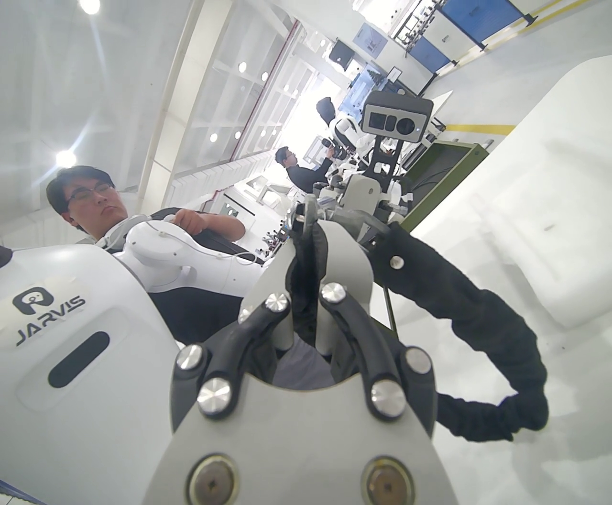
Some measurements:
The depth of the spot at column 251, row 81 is 204.8 inches.
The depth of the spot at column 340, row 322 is 3.0 inches.
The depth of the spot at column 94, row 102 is 107.9 inches.
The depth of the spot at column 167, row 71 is 133.3 inches.
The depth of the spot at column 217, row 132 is 206.3 inches.
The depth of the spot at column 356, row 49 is 189.8 inches.
